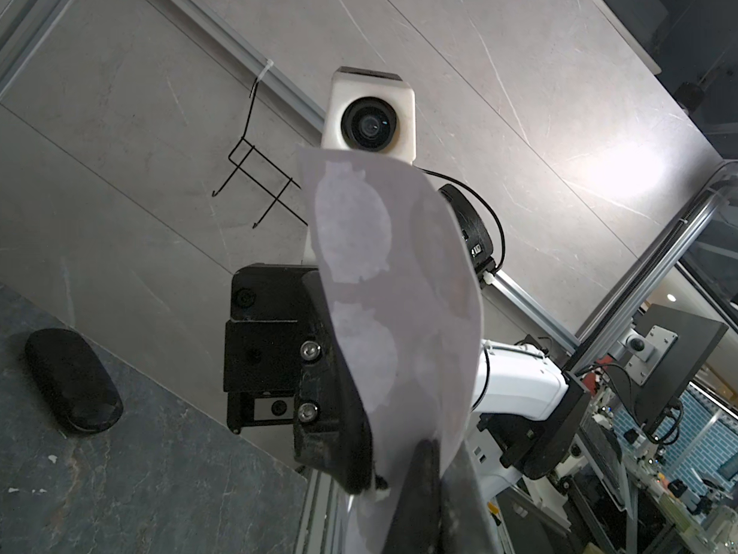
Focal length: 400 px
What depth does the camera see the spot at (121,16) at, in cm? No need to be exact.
66 cm.

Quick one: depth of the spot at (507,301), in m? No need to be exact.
0.75 m.

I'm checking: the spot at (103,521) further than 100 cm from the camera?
No.

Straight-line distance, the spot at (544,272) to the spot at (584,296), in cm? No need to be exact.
10 cm.

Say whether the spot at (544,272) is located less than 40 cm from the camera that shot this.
No.

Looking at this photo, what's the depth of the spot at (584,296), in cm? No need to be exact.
74 cm.

